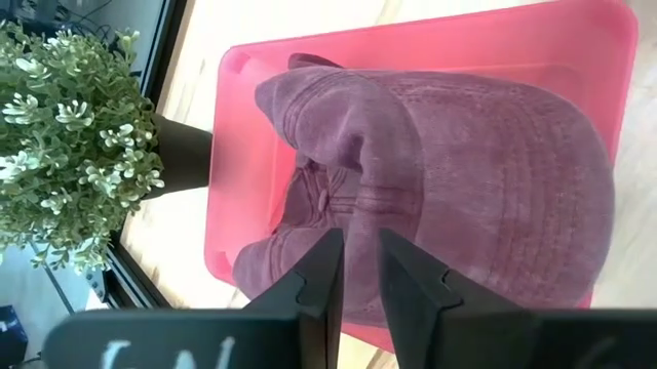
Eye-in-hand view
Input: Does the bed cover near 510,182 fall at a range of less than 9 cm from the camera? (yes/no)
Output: I can't tell, because I don't see any bed cover.
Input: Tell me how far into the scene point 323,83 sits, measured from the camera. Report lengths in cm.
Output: 17.8 cm from the camera.
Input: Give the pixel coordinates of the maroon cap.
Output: 463,163
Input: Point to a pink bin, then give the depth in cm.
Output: 412,41, 19.6 cm
